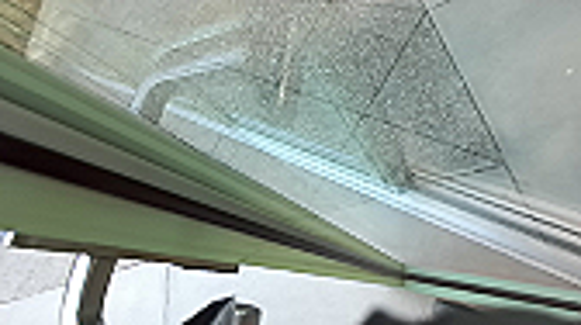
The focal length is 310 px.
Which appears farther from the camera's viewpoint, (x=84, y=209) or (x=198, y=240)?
(x=198, y=240)

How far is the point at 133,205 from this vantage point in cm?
15.3

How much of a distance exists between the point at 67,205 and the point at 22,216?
0.015 m

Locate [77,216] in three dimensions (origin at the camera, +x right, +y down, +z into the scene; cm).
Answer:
(-9.2, 2.3, 13.6)

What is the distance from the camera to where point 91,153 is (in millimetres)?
136

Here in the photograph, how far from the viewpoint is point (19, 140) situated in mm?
110

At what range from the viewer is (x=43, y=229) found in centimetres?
12.5

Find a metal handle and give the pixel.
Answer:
(98, 285)

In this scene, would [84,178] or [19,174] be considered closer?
[19,174]

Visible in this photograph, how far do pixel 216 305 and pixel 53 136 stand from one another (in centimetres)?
9.2

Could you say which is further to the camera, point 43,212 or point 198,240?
point 198,240

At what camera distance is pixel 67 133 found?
12.9 centimetres

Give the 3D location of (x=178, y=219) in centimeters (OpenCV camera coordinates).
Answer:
(-6.5, 3.4, 18.4)

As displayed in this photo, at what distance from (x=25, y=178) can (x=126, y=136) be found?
0.050 m

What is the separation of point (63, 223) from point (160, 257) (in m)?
0.061

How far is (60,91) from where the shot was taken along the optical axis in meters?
0.131

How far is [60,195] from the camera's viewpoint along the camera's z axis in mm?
127

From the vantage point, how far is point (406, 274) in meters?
1.133
